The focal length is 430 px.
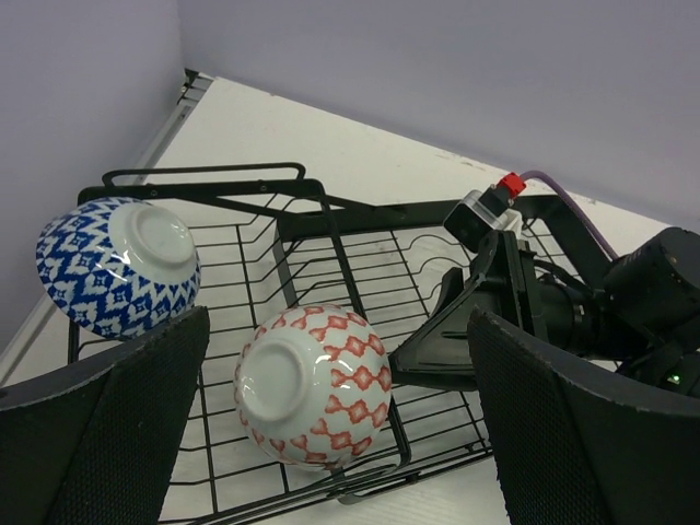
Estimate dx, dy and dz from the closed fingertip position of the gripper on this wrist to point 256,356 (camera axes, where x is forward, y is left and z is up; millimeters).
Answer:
(122, 56, -33)

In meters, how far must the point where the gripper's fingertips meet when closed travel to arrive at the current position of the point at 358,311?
0.203

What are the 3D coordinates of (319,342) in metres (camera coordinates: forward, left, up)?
(0.270, 0.024, -0.049)

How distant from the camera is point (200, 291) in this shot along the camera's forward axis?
17.89 inches

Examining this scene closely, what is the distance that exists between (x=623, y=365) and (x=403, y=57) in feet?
1.619

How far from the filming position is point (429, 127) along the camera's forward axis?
0.686 metres

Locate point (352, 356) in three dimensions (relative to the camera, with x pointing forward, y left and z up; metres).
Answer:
(0.271, 0.003, -0.057)

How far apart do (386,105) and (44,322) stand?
0.533m

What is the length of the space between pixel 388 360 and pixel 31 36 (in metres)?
0.395

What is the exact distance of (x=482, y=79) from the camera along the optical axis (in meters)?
0.613

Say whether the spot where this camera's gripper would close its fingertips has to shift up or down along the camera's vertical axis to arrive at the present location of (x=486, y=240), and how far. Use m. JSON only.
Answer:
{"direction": "up", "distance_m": 0.044}

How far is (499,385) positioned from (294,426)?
17.2 cm

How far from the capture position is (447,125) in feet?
2.223

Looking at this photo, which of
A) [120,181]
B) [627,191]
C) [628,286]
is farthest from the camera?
[627,191]

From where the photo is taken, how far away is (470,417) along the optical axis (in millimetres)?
428

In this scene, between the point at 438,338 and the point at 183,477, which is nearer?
the point at 438,338

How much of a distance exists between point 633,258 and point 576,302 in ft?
0.156

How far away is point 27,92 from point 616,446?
478 mm

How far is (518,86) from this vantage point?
2.014ft

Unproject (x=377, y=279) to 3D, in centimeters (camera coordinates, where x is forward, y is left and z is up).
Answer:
(50.0, -2.4, -1.6)

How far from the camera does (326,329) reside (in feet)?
0.910

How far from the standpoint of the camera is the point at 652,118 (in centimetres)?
62.0

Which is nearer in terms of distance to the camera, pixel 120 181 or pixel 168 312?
pixel 168 312

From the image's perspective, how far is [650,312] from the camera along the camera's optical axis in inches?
11.12

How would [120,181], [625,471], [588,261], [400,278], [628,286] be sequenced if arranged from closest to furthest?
[625,471], [628,286], [120,181], [400,278], [588,261]

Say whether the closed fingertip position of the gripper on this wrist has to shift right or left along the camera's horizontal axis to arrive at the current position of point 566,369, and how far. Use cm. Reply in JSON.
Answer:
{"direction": "right", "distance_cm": 5.1}
